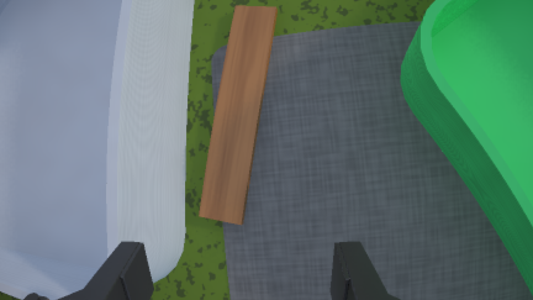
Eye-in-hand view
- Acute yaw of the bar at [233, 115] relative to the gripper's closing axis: 80°
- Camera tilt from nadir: 13°
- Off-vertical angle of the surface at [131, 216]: 0°
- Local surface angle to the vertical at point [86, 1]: 90°
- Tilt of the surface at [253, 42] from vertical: 90°
